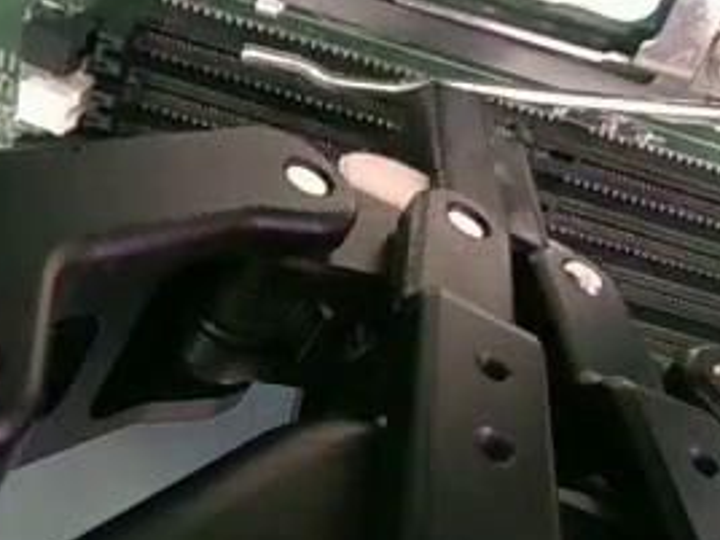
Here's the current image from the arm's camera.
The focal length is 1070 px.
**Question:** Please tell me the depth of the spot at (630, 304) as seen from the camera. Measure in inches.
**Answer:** I'd say 7.5 inches.

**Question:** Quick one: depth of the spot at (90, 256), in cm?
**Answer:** Roughly 8.6 centimeters from the viewpoint.

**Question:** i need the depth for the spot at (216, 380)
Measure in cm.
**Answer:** Depth: 10.8 centimeters.

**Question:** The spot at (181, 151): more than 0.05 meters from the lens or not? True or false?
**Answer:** true

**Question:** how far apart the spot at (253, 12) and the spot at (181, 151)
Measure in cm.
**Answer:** About 6.5 centimeters apart.

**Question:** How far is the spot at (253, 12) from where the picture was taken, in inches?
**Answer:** Roughly 6.4 inches from the viewpoint.

